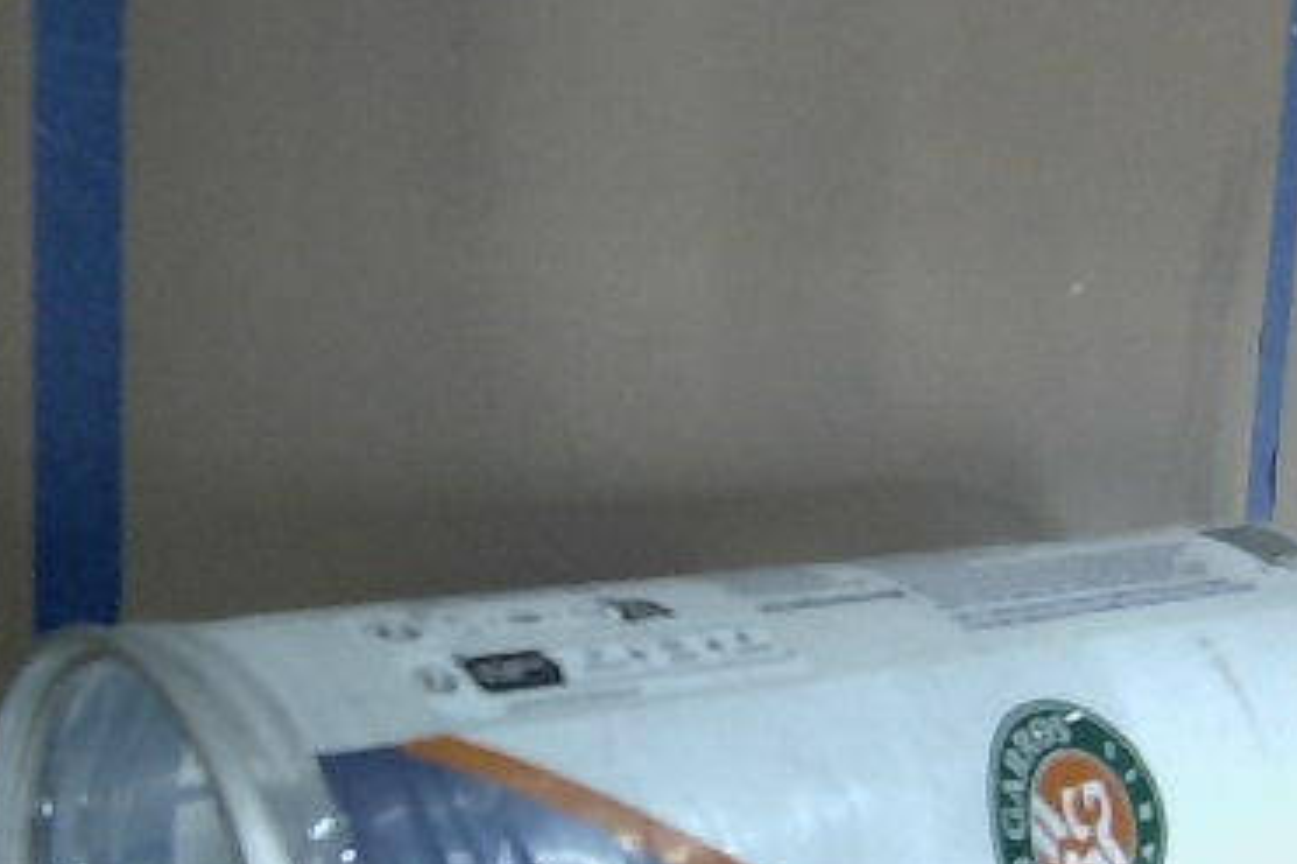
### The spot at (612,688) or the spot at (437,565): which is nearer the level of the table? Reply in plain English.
The spot at (437,565) is lower.

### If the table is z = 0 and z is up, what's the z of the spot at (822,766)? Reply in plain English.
Its height is 0.068 metres.

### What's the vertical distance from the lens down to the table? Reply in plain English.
The camera is at 0.182 metres.

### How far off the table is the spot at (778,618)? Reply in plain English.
It's 0.053 metres up.

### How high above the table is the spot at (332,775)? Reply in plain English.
Its height is 0.064 metres.

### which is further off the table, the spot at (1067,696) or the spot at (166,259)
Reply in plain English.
It's the spot at (1067,696).

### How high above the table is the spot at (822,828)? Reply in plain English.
Its height is 0.071 metres.

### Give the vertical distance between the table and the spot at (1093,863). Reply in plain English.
Its height is 0.075 metres.

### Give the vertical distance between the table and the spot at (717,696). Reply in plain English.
Its height is 0.062 metres.

